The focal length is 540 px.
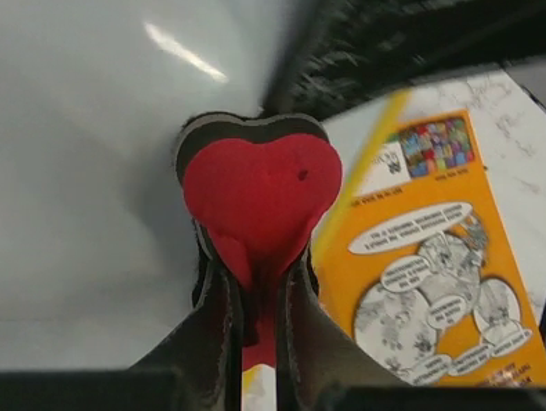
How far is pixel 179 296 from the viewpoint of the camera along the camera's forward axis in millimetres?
154

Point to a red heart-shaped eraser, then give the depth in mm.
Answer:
(259, 184), 118 mm

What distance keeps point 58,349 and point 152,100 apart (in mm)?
78

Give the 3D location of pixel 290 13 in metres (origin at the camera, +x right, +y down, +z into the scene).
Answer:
(0.004, -0.045, 0.126)

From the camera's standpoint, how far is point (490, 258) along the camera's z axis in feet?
1.034

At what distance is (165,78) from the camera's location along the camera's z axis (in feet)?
0.398

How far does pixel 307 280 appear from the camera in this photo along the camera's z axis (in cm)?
11.9

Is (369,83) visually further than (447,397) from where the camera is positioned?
Yes

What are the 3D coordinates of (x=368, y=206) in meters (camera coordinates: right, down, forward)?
(0.050, 0.001, 0.283)

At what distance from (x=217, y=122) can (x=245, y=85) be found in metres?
0.020

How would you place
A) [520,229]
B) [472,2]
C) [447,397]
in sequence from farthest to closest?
[520,229], [472,2], [447,397]

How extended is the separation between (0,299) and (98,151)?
1.92 inches

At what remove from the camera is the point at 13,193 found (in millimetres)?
125

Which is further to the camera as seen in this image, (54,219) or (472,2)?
(54,219)

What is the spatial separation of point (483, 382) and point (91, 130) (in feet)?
0.839

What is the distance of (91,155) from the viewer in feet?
0.412

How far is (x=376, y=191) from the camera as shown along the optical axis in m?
0.288

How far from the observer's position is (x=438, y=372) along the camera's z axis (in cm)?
28.0
